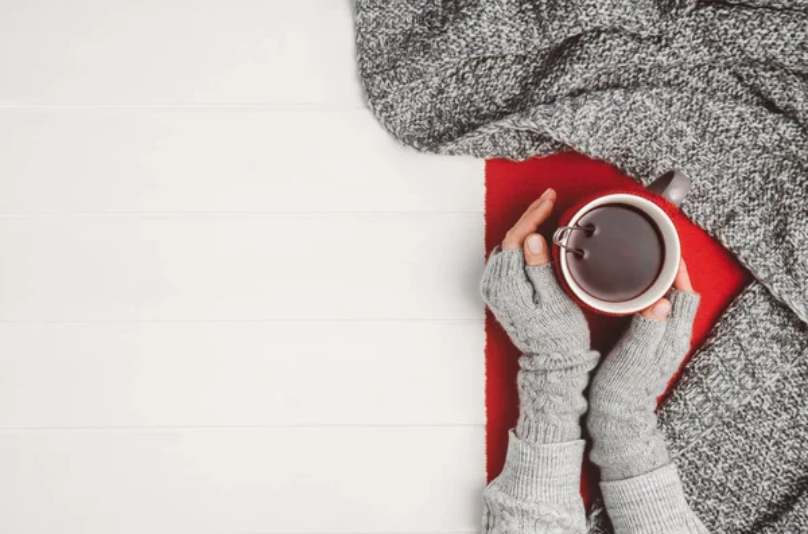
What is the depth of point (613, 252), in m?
0.598
